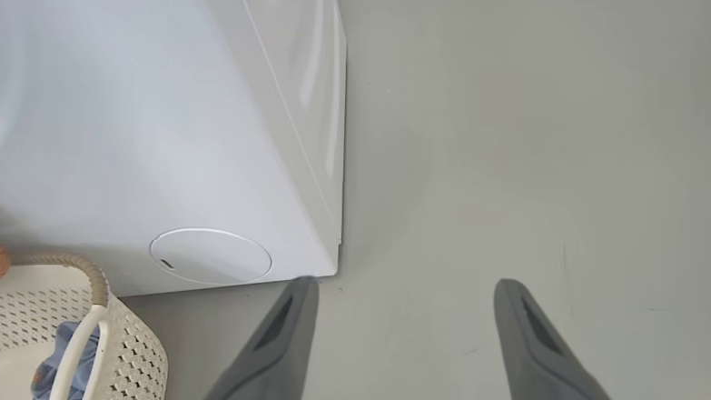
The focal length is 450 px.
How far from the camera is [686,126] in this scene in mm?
488

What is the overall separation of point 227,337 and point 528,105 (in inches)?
17.85

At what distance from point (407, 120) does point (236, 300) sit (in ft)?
1.012

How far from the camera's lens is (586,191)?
466 mm

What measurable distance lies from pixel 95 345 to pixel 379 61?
1.701ft

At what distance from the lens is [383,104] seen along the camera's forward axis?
62.0 centimetres

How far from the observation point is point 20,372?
1.621 feet

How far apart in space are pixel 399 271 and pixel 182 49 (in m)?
0.296

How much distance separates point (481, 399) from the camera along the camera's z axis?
1.199 ft

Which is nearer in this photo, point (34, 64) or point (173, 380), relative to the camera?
point (34, 64)

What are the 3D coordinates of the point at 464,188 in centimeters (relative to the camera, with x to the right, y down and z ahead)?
(12.6, -1.2, 50.4)

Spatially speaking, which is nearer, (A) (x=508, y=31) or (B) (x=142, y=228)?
(B) (x=142, y=228)

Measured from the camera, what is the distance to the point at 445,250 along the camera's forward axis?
46.2 cm

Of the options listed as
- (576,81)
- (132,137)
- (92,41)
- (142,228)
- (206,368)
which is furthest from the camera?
(576,81)

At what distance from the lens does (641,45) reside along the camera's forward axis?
585 mm

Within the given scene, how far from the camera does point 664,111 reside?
509 millimetres

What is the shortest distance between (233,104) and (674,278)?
0.409 m

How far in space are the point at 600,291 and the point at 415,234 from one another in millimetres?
191

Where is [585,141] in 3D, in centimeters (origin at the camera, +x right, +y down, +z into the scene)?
(27.3, -6.9, 50.8)

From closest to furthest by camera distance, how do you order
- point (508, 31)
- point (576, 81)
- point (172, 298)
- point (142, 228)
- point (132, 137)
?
point (132, 137) → point (142, 228) → point (172, 298) → point (576, 81) → point (508, 31)

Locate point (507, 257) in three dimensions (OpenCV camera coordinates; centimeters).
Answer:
(15.5, 5.9, 44.0)

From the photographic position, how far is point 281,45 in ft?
1.137

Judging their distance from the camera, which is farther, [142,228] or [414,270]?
[414,270]
